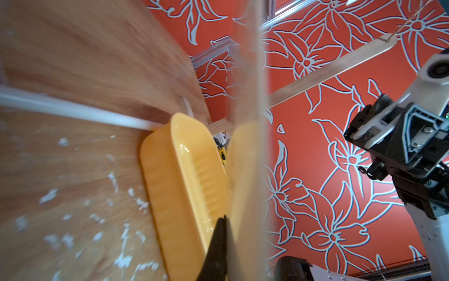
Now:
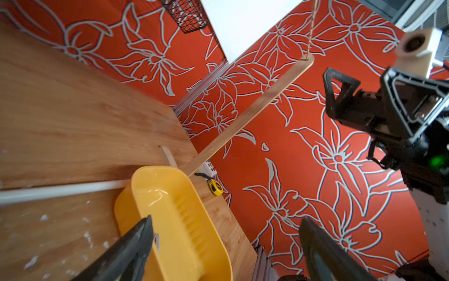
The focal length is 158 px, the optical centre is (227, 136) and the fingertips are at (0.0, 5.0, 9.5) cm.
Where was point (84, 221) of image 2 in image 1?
[108, 159]
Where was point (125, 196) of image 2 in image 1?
[158, 141]
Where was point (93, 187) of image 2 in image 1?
[118, 120]
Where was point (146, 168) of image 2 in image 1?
[183, 116]
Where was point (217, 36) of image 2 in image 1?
out of view
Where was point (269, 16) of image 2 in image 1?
out of view
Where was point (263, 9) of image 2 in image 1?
out of view
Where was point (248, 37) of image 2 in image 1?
out of view
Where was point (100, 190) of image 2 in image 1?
[126, 125]
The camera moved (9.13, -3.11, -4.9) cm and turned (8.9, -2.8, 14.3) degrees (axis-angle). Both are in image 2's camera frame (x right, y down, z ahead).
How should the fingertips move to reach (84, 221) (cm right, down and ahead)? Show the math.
In image 1: (108, 159)
Lens distortion: small
Without the rotation = (108, 159) rotated by (-8.9, 2.8, -14.3) degrees = (127, 212)
Shift in x = 127 - 84 = 43 px
Pixels from centre = 127 - 227 = -100 px
Depth = (focal length * move right - pixels from centre * move ahead) / shift = (158 * 9.13 - (-100) * (-4.9)) / 43 = (1442.54 - 490) / 43 = 952.54 / 43 = 22.2 cm
Right of the camera ~ -20.2 cm
Down from the camera ~ 11.4 cm
From the fingertips = (right, down, depth) - fingertips = (-20.2, 11.4, 22.2) - (0.0, 5.0, 9.5) = (-20.2, 6.4, 12.7) cm
Is that point where the fingertips would close? no
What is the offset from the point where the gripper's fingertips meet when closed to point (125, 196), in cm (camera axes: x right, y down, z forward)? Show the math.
In image 1: (158, 141)
Lens distortion: small
Without the rotation = (158, 141) rotated by (-8.9, 2.8, -14.3) degrees = (172, 181)
Shift in x = 172 - 125 = 47 px
Pixels from centre = 172 - 227 = -55 px
Depth = (focal length * move right - pixels from centre * move ahead) / shift = (158 * 9.13 - (-55) * (-4.9)) / 47 = (1442.54 - 269.5) / 47 = 1173.04 / 47 = 25.0 cm
Right of the camera ~ -16.2 cm
Down from the camera ~ 8.9 cm
From the fingertips = (right, down, depth) - fingertips = (-16.2, 8.9, 25.0) - (0.0, 5.0, 9.5) = (-16.2, 3.9, 15.5) cm
Is that point where the fingertips would close? no
